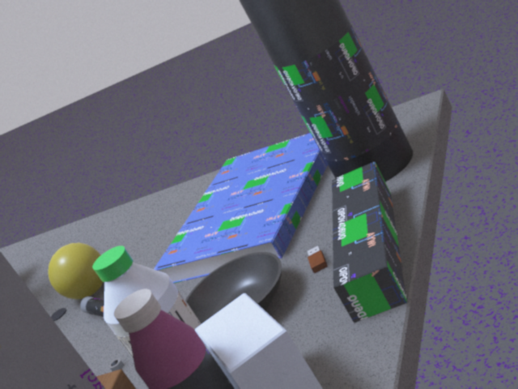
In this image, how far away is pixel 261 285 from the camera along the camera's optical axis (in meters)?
0.797

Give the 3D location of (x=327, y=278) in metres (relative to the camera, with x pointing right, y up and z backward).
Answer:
(0.063, -0.077, -0.759)

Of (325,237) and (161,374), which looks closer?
(161,374)

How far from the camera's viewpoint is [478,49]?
3.136m

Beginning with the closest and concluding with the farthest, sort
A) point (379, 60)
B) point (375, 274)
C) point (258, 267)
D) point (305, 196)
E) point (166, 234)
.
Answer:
1. point (375, 274)
2. point (258, 267)
3. point (305, 196)
4. point (166, 234)
5. point (379, 60)

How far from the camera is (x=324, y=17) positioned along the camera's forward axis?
0.793 metres

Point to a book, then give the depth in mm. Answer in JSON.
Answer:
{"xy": [247, 208], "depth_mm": 921}

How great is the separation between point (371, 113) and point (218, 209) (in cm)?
22.5

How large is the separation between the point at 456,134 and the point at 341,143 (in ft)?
6.193

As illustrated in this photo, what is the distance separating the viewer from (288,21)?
0.787 meters

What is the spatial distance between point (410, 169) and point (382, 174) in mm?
30

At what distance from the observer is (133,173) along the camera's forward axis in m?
3.970

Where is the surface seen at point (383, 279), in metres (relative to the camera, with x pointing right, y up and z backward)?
(0.099, -0.068, -0.657)

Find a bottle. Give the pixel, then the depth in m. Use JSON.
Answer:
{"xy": [167, 347], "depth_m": 0.565}

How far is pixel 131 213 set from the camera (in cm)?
115.8

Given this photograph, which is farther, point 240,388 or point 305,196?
point 305,196

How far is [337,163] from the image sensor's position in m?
0.864

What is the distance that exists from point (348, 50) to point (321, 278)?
22.5 cm

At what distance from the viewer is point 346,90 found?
32.22 inches
